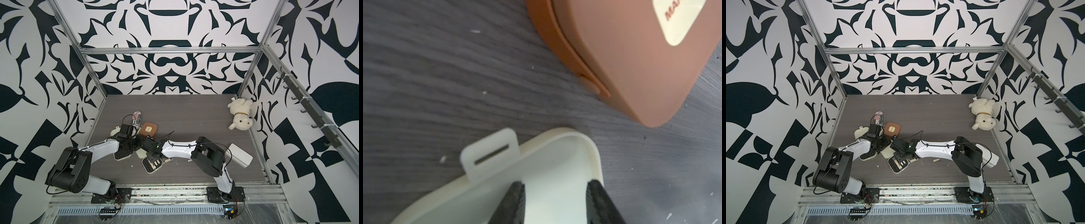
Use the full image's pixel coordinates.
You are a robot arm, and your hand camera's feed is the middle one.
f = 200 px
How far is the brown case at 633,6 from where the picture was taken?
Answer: 6.5 centimetres
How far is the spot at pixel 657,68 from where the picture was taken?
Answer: 8.4 centimetres
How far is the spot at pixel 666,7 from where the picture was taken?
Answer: 7.4 centimetres
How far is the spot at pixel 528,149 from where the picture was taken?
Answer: 9.7 centimetres
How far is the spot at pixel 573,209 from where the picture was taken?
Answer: 13.1 centimetres
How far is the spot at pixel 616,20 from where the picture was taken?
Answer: 6.4 centimetres
